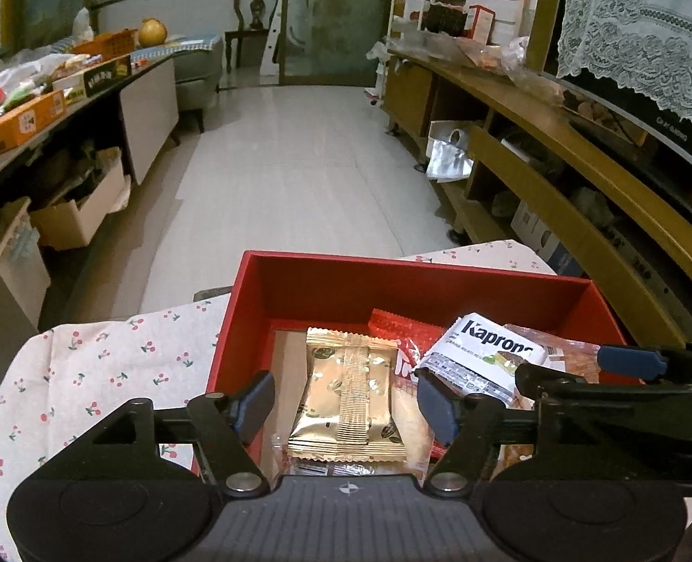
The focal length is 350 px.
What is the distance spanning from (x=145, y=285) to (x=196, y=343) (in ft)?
1.760

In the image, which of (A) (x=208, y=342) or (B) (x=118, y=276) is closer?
(A) (x=208, y=342)

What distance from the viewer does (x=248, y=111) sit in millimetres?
1622

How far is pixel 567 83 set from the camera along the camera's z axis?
1.892 ft

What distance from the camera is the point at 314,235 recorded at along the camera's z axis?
0.848 metres

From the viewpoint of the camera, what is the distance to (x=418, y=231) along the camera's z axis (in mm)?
899

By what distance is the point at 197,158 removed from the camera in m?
1.155

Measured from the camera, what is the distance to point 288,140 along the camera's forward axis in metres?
1.303

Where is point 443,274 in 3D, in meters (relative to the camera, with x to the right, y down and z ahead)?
(0.069, -0.005, 0.240)

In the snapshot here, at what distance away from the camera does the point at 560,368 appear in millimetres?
194

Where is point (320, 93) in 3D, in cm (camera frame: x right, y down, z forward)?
(-16.6, -120.2, 198.3)

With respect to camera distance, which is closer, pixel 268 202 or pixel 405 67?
pixel 268 202

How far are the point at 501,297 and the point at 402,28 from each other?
165.9cm

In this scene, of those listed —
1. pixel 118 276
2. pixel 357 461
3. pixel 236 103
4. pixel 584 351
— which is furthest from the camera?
pixel 236 103

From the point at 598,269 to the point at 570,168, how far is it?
8.04 inches

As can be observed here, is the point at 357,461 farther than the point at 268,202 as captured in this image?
No

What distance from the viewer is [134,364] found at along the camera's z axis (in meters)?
0.225

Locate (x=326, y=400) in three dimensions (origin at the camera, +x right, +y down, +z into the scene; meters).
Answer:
(-0.009, 0.055, 0.154)

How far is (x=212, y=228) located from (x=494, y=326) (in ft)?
2.557

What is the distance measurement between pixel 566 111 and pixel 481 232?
44.9 cm

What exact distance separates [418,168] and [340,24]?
1652 mm

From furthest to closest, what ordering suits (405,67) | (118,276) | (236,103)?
(236,103) > (405,67) > (118,276)

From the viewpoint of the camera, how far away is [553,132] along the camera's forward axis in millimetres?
449
